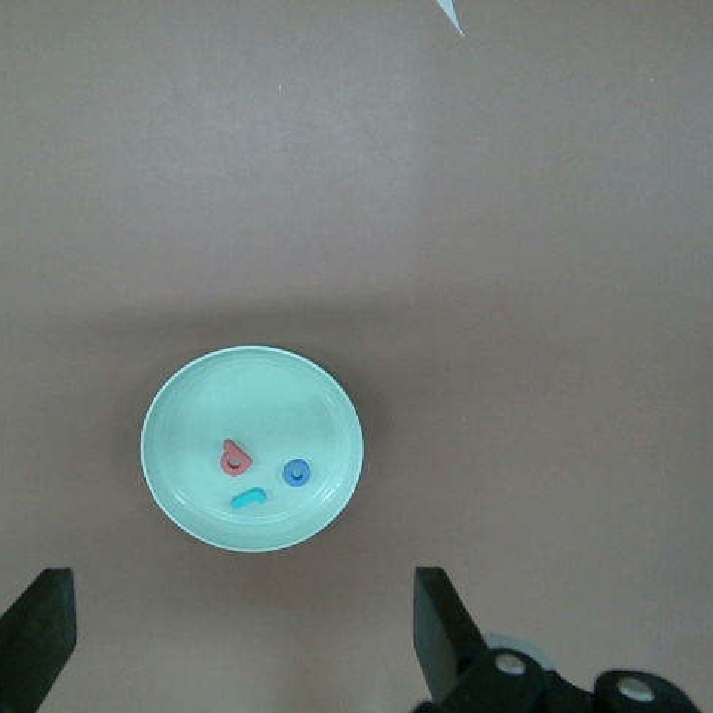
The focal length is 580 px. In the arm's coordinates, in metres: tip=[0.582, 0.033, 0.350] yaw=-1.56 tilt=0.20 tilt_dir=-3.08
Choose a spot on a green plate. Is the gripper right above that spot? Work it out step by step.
Green plate: at (199, 422)
Spot straight below the gripper: (265, 319)
Offset right in the image ≈ -0.063 m
Offset up in the image ≈ -0.094 m
Image right, in the arm's axes = (cos(yaw), sin(yaw)) = (cos(-1.56), sin(-1.56)) = (0.011, -1.000)
Image up, in the arm's axes = (-sin(yaw), cos(yaw)) = (1.000, 0.011)
Move = offset right * image right + offset up * image up = -0.063 * (0.011, -1.000) + (-0.094) * (1.000, 0.011) = (-0.095, 0.062) m
Goal = tip + move = (0.582, 0.033) + (-0.095, 0.062) = (0.487, 0.095) m
Distance to move = sqrt((-0.095)^2 + 0.062^2) = 0.113 m
Lined up (within 0.02 m)? 0.113 >= 0.02, so no
